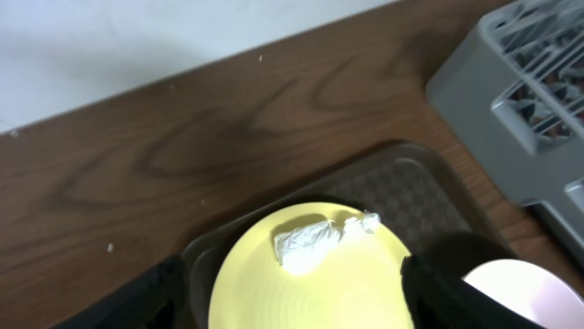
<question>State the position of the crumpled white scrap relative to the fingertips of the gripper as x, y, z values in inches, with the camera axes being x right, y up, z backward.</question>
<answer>0.8, -1.3, -6.6</answer>
